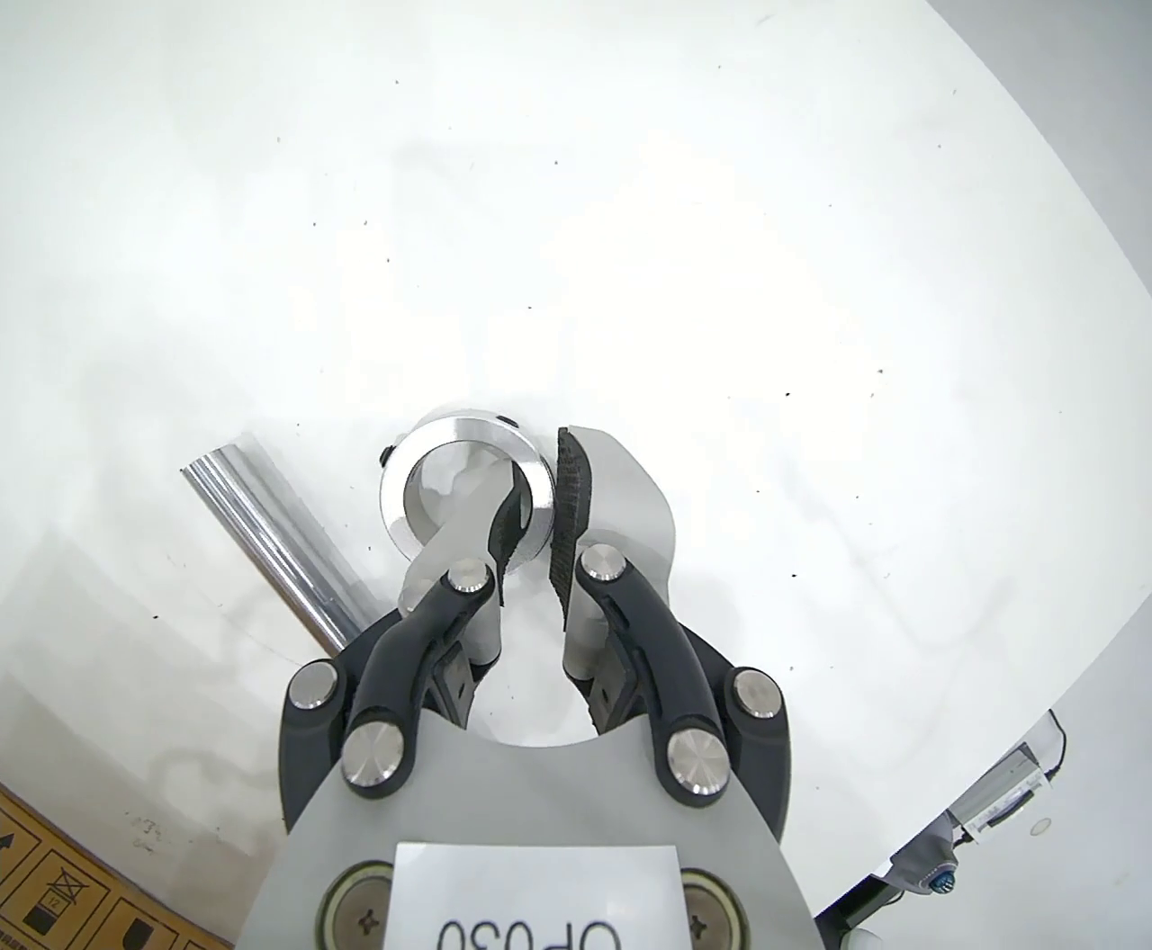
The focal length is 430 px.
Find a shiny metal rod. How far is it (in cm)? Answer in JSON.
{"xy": [226, 479], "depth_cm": 11.8}
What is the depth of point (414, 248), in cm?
11.6
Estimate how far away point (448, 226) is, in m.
0.115
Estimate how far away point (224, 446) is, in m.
0.123
